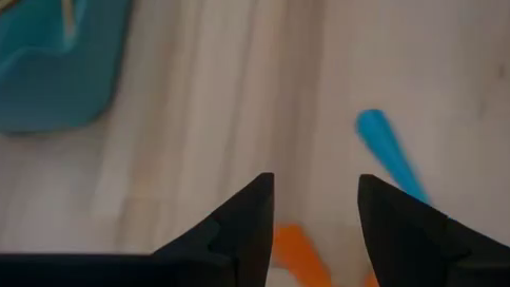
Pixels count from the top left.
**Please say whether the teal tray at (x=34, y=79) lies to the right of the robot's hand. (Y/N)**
N

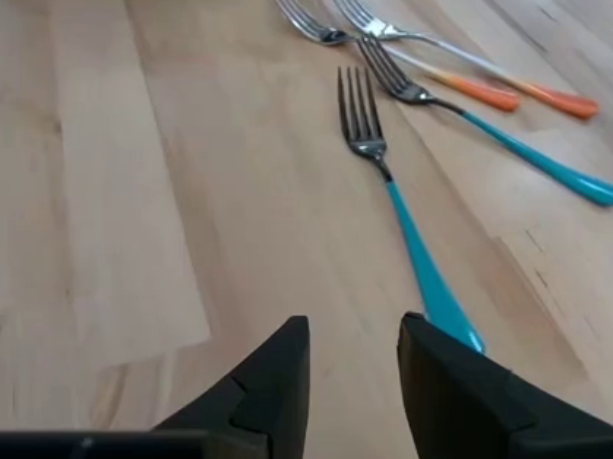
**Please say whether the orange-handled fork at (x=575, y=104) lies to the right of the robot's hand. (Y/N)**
Y

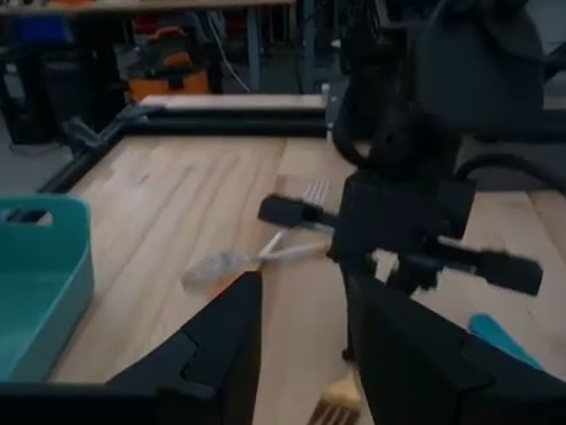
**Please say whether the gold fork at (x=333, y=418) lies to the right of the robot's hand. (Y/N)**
Y

